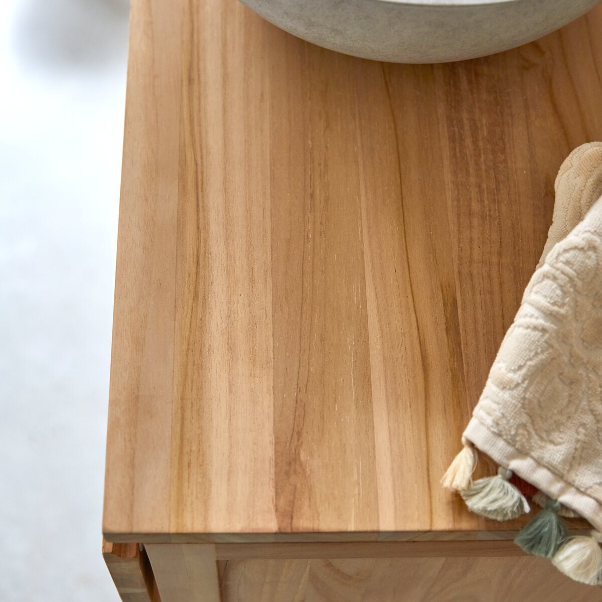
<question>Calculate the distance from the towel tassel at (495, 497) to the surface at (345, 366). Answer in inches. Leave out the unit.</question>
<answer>5.8</answer>
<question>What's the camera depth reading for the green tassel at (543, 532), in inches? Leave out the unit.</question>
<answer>28.7</answer>
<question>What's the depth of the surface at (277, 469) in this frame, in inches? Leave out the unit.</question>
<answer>30.1</answer>
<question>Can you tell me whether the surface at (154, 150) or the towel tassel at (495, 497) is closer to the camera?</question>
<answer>towel tassel at (495, 497)</answer>
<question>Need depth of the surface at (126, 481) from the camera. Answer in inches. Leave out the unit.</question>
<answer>29.8</answer>
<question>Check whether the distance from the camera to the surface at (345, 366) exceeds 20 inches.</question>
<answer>yes</answer>
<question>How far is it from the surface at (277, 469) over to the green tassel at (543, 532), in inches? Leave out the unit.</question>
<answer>7.3</answer>
